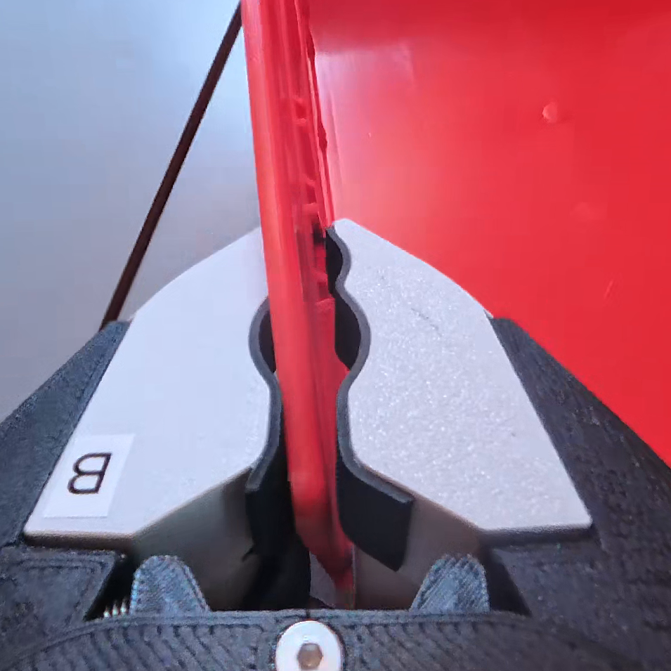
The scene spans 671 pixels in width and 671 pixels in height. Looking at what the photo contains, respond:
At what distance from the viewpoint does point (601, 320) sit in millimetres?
188

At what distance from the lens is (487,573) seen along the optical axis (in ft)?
0.213

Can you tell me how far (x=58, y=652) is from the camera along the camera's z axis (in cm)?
5.3

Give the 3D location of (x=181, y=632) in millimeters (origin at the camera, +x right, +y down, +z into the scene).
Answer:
(-14, 26, 55)

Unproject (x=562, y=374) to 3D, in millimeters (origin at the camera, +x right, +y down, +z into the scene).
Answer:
(36, 5, 92)

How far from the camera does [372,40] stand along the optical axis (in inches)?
8.74

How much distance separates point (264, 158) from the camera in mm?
104

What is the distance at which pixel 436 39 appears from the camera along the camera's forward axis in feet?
0.725

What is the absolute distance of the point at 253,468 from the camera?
0.256 feet

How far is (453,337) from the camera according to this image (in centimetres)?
10.3

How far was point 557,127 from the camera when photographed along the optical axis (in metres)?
0.208
